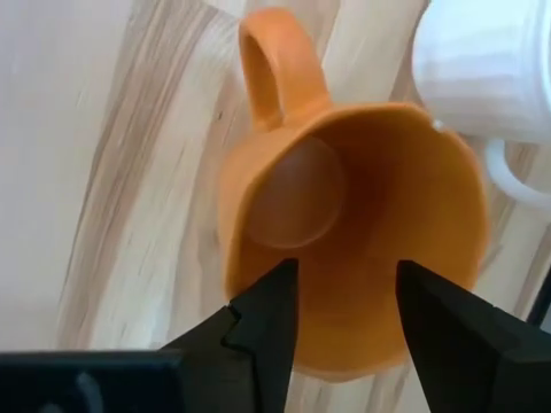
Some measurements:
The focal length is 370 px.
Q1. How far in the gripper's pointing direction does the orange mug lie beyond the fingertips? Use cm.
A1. approx. 8.3 cm

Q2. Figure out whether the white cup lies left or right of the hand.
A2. right

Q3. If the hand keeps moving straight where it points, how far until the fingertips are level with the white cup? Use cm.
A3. approx. 4.0 cm

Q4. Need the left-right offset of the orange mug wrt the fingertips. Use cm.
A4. right 0.8 cm

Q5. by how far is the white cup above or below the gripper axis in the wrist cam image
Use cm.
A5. up 5.7 cm

